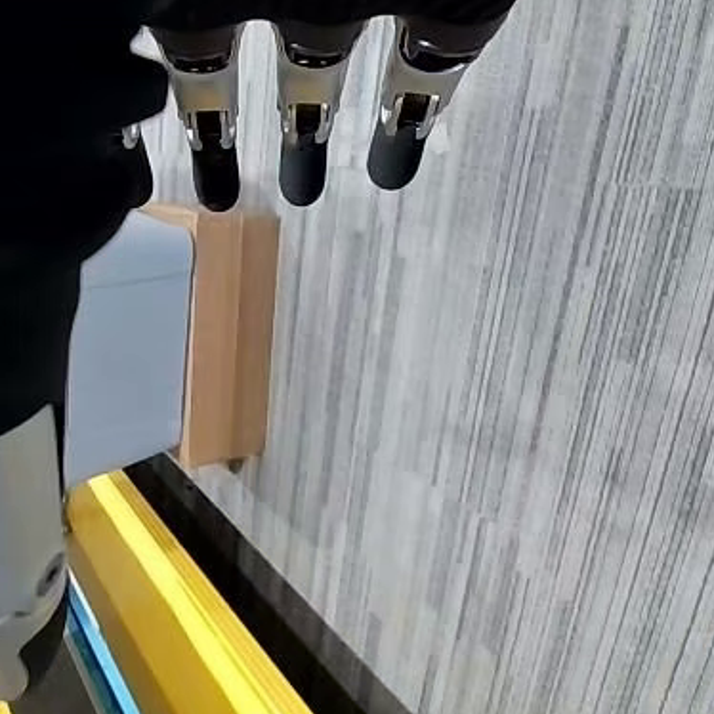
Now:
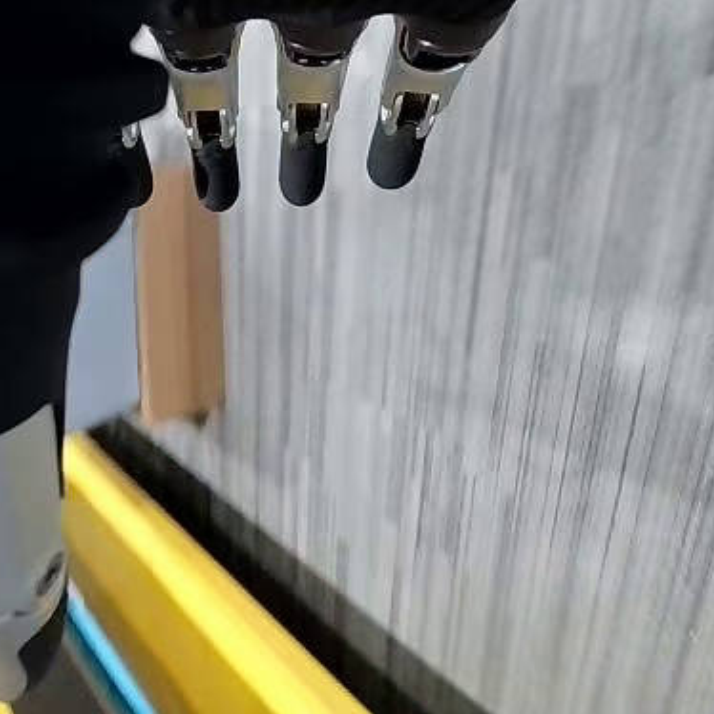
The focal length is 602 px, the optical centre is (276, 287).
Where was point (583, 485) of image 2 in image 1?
[652, 607]
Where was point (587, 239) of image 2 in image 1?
[679, 345]
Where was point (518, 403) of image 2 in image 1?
[585, 507]
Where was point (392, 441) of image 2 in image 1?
[439, 523]
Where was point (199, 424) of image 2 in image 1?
[235, 470]
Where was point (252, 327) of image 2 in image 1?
[300, 380]
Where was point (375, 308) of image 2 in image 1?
[433, 381]
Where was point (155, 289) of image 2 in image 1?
[206, 332]
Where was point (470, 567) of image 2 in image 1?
[514, 671]
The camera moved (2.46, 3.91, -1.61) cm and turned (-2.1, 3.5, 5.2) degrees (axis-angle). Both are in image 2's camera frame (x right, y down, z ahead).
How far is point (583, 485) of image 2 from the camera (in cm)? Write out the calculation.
In image 1: (652, 607)
Lens distortion: small
Corrected for the turn = (652, 607) rotated by (2.1, -3.5, -5.2) degrees = (622, 537)
Disparity in y = 537 - 485 = 52 px
Pixels from centre = 537 - 287 = 250 px
Depth = (focal length · move down - pixels from centre · move ahead) / disparity = (602 · 3.91 - 250 · (-1.61)) / 52 = (2353.82 - (-402.5)) / 52 = 2756.32 / 52 = 53.0 cm
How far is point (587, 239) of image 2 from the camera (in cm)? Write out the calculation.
In image 1: (679, 345)
Lens distortion: small
Corrected for the turn = (679, 345) rotated by (2.1, -3.5, -5.2) degrees = (630, 287)
Disparity in y = 287 - 239 = 48 px
Pixels from centre = 287 - 287 = 0 px
Depth = (focal length · move down - pixels from centre · move ahead) / disparity = (602 · 3.91 - 0 · (-1.61)) / 48 = (2353.82 - 0) / 48 = 2353.82 / 48 = 49.0 cm
